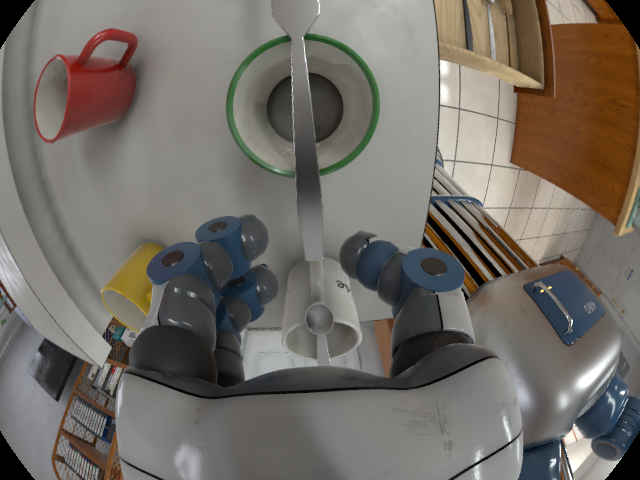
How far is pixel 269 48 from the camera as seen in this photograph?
80 mm

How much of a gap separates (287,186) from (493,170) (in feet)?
4.850

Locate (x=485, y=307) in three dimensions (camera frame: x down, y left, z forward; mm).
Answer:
(100, -244, 258)

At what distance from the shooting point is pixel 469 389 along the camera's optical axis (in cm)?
2.9

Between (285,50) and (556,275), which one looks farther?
(556,275)

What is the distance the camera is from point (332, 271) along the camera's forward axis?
0.800ft

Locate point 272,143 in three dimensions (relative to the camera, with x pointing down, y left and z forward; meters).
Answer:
(-0.070, 0.035, 0.151)

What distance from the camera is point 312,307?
0.557 ft

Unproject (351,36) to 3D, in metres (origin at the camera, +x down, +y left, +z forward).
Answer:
(-0.181, -0.028, 0.141)

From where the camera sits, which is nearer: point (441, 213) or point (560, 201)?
point (441, 213)

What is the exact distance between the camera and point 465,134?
972 millimetres

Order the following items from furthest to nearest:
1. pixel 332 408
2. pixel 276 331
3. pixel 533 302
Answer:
pixel 276 331
pixel 533 302
pixel 332 408

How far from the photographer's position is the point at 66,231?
219 millimetres

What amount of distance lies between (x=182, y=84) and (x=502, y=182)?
5.534 feet

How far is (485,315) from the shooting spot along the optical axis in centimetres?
25.1

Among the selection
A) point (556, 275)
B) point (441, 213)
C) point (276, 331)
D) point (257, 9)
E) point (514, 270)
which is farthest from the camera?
point (276, 331)

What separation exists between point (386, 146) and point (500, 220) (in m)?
1.671

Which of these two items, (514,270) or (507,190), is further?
(507,190)

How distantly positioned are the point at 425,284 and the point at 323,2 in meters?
0.235

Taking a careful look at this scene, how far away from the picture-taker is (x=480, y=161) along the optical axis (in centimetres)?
105.4

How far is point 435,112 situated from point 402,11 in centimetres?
11.1

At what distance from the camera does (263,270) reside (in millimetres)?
112

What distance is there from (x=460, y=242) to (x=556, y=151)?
108.8 cm
